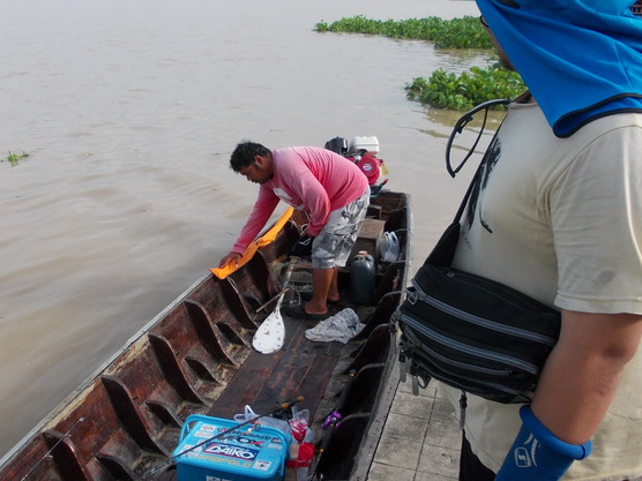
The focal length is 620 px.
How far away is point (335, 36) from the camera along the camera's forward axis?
41.5 m

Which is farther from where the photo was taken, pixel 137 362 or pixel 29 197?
pixel 29 197

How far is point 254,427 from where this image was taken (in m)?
3.29

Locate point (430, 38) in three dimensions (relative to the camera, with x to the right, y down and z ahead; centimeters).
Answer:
(676, -1253, 3830)

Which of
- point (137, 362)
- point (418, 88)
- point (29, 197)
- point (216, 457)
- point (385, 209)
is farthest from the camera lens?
point (418, 88)

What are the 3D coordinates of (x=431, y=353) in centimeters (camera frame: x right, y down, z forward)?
(27, 27, 149)

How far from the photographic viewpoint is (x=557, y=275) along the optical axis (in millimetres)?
1301

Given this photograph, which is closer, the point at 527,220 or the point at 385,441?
the point at 527,220

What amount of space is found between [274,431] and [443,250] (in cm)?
203

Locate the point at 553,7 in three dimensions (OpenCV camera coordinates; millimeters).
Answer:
(460, -461, 1224)

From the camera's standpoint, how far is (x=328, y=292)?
571cm

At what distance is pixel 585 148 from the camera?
1105mm

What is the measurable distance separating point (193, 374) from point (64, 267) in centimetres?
401

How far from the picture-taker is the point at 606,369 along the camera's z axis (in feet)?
3.79

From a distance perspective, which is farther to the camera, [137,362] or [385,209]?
[385,209]

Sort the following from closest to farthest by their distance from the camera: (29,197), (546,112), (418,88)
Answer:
(546,112), (29,197), (418,88)

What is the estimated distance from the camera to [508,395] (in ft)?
4.39

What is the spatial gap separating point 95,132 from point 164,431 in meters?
11.5

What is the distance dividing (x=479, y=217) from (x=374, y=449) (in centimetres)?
181

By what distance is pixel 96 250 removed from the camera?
27.1 feet

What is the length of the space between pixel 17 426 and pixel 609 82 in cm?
526

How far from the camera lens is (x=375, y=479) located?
315 centimetres

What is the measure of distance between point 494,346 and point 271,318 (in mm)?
4097
